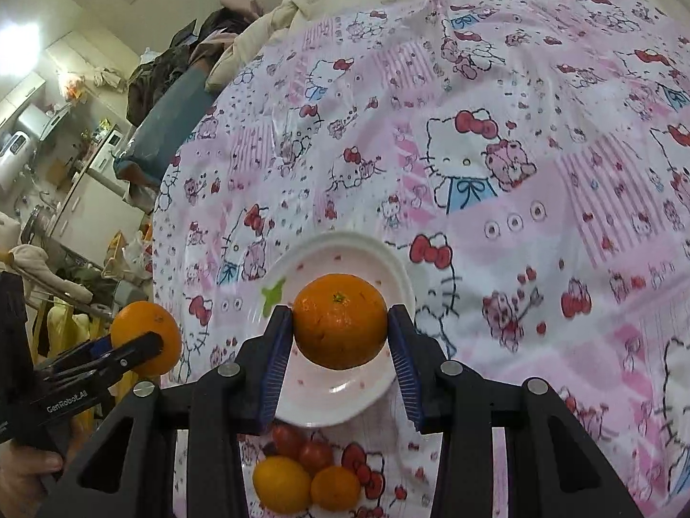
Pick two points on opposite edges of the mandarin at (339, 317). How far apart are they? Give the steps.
Physical span ≈ 4.1 cm
Endpoints: (339, 273), (339, 369)
Span in the image = 369 - 273 = 96 px
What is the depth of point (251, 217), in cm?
42.7
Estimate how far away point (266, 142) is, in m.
0.519
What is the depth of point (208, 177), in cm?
52.9
